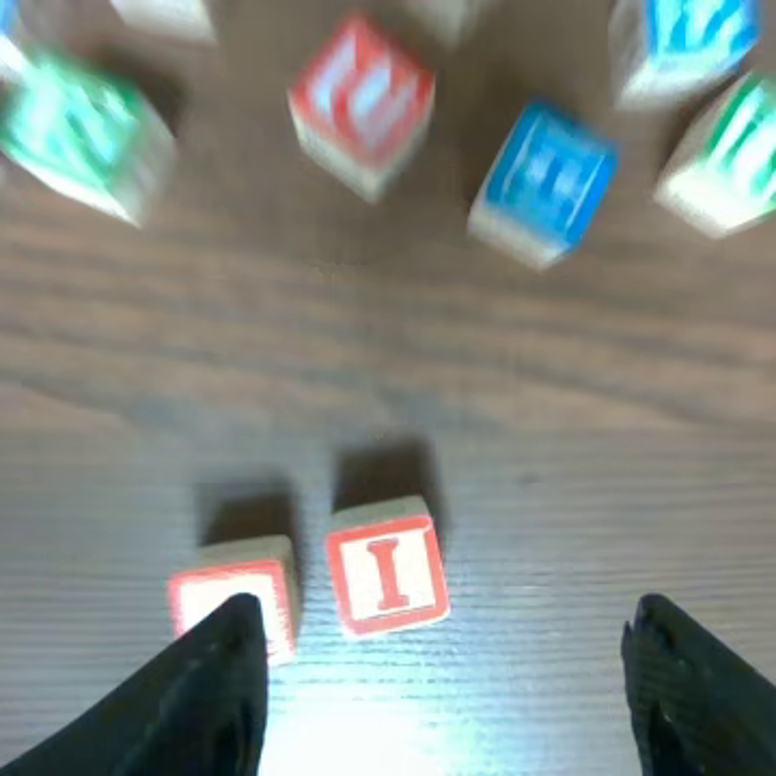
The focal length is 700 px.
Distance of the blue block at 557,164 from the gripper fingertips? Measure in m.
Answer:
About 0.14 meters from the blue block at 557,164.
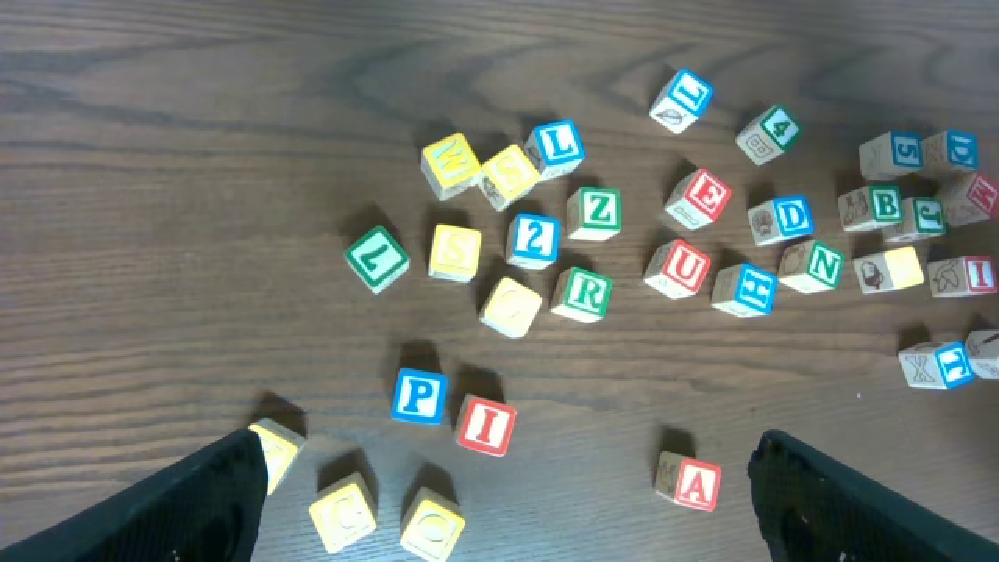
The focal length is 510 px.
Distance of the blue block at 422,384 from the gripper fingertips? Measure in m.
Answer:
About 0.22 meters from the blue block at 422,384.
